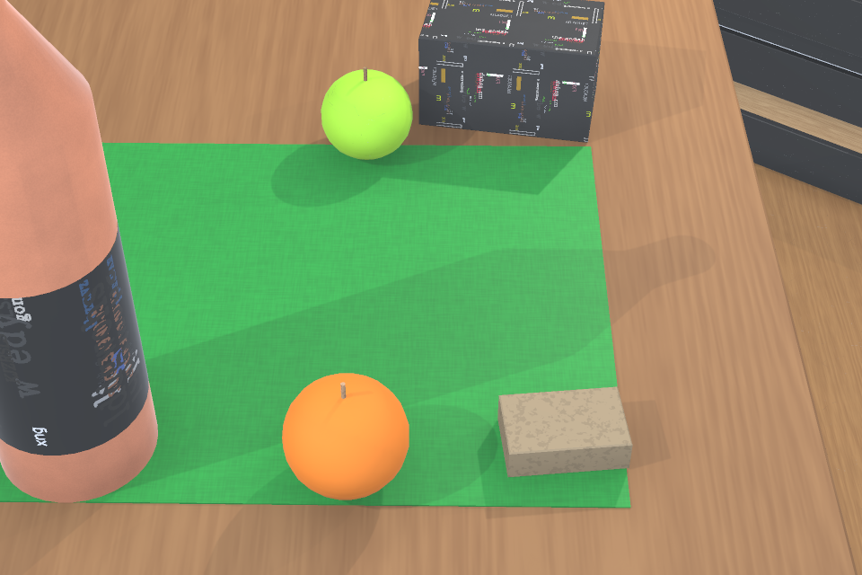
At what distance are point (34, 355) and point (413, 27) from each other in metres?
0.506

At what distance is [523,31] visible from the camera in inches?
38.64

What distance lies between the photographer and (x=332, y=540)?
769 millimetres

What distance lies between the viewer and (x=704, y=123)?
3.379 ft

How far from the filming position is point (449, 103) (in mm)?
1010

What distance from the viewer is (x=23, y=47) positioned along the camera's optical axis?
62.4 cm

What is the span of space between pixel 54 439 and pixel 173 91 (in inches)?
14.93

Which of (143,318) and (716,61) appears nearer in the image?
(143,318)

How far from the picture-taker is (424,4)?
3.736ft

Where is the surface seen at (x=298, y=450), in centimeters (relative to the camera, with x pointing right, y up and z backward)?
(-6.9, -8.5, -75.5)

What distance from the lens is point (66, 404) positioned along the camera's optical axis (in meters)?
0.733

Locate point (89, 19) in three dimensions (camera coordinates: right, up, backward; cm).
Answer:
(-26.5, 20.8, -112.3)

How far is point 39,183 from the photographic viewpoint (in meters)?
0.640

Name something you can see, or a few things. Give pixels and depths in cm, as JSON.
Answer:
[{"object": "box", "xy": [564, 431], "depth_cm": 79.5}]

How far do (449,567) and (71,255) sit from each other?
0.253 metres

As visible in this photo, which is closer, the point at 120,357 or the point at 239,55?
the point at 120,357

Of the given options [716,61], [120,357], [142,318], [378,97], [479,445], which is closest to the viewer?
[120,357]

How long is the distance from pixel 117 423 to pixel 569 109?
40.0 centimetres
